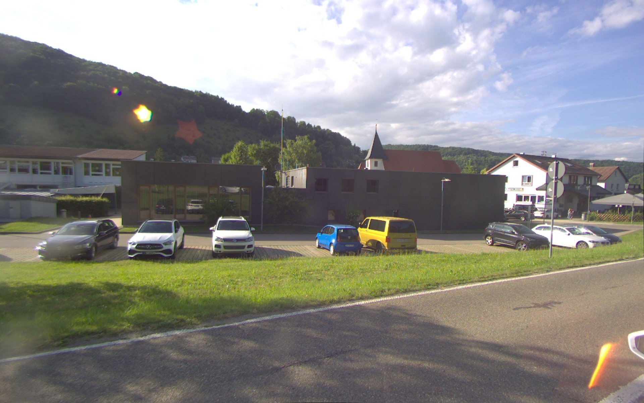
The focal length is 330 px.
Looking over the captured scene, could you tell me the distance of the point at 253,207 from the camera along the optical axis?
92.8 feet

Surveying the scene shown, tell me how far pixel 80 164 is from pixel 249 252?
125 feet

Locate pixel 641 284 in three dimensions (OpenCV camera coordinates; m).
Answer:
(6.29, 1.53, 6.55)

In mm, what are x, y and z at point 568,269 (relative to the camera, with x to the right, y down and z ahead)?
(5786, 1486, 7851)

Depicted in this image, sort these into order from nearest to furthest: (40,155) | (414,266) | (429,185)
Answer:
(414,266) → (429,185) → (40,155)

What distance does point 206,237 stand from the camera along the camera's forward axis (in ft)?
68.9

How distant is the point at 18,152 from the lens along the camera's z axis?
3900 cm

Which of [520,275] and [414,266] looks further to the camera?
[414,266]

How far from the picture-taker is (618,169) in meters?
68.8

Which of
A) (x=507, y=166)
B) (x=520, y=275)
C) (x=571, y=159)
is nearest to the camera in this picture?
(x=520, y=275)

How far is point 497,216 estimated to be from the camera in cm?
3602

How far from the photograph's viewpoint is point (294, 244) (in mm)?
19093

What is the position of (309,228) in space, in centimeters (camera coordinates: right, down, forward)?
(-124, 195, 2697)

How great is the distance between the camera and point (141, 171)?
84.2 feet

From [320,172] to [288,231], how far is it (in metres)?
6.72

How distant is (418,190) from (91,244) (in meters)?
27.0

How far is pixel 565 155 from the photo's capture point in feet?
215

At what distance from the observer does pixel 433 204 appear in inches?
1319

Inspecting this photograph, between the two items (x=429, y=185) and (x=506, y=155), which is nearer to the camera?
(x=429, y=185)

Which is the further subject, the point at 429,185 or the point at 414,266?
the point at 429,185

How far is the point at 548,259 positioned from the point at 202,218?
79.5 ft

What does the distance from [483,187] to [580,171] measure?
3599 cm

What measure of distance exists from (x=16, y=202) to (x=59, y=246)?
1936 cm
